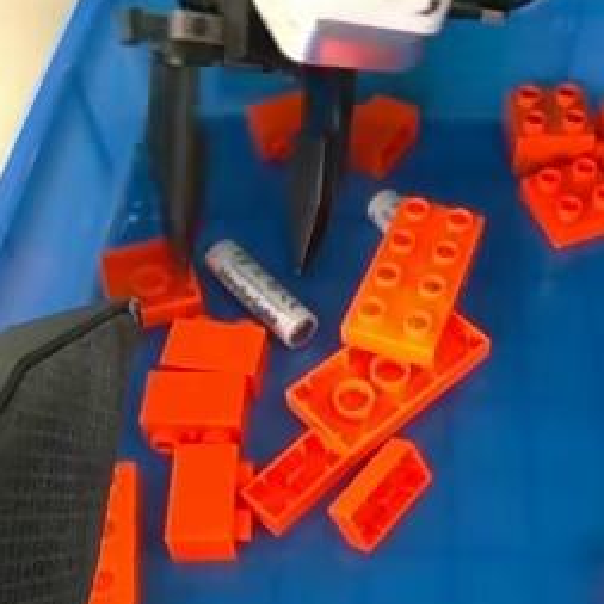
1. Looking at the orange brick at (402, 306), how wide is it in cm? A rough figure will do.
around 3 centimeters
2. Find the depth of the orange brick at (402, 306). Give it in cm. A rough figure will do.
around 29 centimeters
